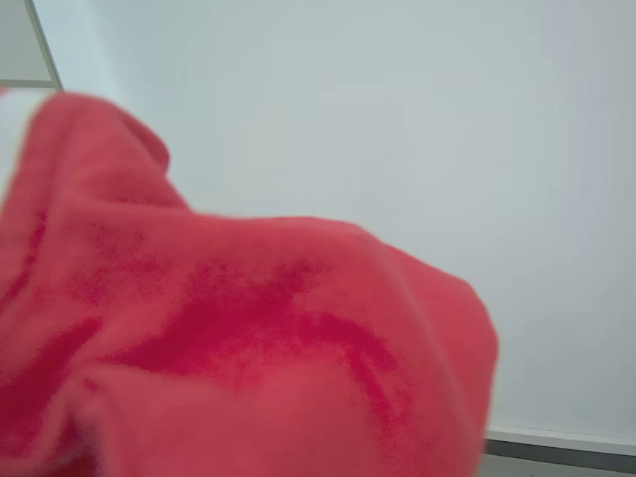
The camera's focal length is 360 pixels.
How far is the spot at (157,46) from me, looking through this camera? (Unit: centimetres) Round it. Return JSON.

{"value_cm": 68}

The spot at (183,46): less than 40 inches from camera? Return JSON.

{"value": true}

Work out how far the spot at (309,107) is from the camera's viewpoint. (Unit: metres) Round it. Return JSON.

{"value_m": 0.64}

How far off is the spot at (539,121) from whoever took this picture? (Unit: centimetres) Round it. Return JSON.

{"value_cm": 47}

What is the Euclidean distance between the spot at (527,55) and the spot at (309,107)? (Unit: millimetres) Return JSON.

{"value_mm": 337}

